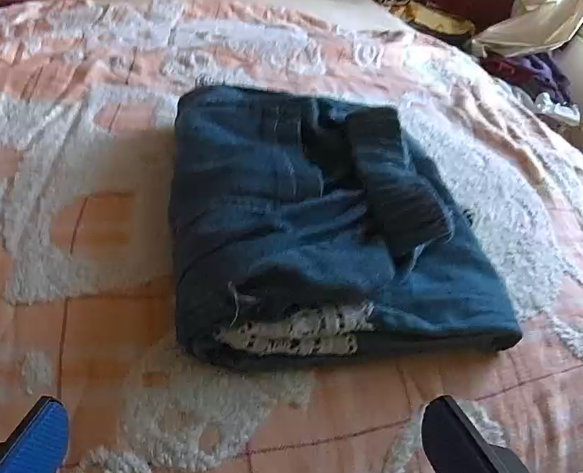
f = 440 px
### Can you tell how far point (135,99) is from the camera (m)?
Somewhere near 0.334 m.

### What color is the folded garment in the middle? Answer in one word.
Blue

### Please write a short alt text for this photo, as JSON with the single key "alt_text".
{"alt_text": "Folded denim garment on a patterned bedspread-like cloth, seen from above a gripper"}

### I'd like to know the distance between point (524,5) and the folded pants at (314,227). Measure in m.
approx 1.972 m

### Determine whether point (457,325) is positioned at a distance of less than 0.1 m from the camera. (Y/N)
N.

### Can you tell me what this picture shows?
A folded denim garment with a lacy patch near its edge lies on an orange and white patterned cloth, with the tips of a gripper visible at the bottom.

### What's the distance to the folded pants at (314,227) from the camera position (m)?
I'd say 0.184 m.

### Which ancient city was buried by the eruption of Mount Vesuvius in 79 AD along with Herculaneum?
Pompeii was buried by the eruption.

